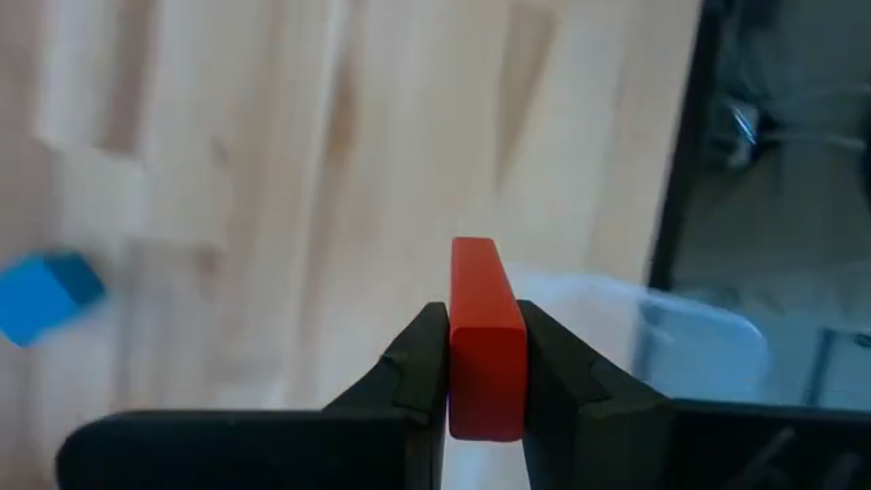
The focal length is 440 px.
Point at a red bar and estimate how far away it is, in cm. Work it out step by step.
Position in the image: (487, 328)
Endpoints: (449, 339), (526, 339)
Size in pixels = 526 - 449 = 77 px
Physical size ≈ 1.5 cm
Distance from the camera = focal length · physical size / size in pixels = 440 · 1.5 / 77 = 8.6 cm
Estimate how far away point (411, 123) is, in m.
0.25
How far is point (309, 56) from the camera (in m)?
0.23
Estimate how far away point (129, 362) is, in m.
0.23
